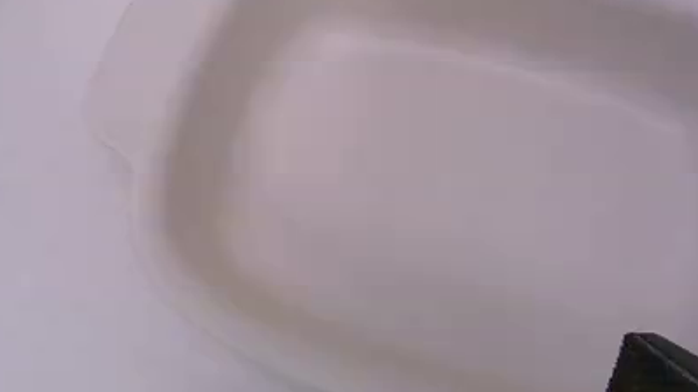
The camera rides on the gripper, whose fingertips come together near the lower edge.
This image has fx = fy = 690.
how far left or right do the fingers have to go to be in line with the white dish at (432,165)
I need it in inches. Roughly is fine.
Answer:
2 inches right
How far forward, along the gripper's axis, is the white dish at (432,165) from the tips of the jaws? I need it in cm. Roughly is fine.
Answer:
14 centimeters
